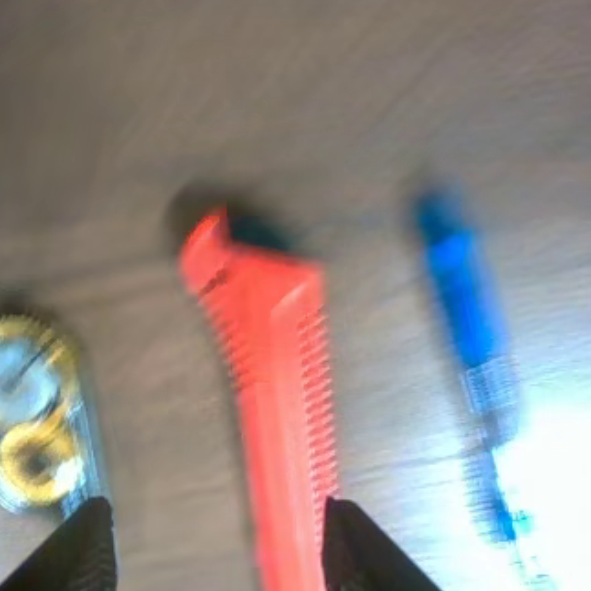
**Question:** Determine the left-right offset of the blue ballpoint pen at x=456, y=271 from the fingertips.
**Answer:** Right 7.4 cm.

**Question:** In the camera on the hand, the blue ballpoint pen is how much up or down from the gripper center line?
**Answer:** Up 0.4 cm.

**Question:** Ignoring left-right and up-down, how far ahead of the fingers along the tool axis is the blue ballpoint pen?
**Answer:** Roughly 10.5 cm.

